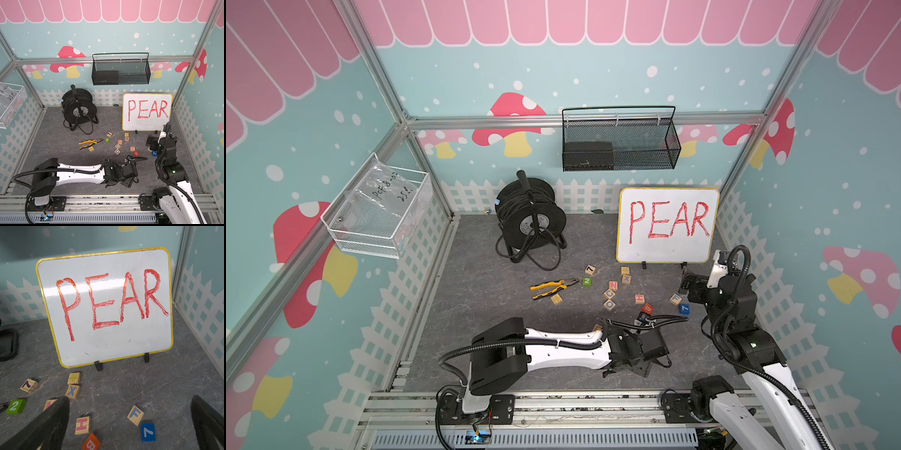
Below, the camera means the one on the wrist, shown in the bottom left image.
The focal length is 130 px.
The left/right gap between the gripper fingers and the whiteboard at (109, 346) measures 67 mm to the left.
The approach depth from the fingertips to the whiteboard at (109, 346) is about 264 mm.
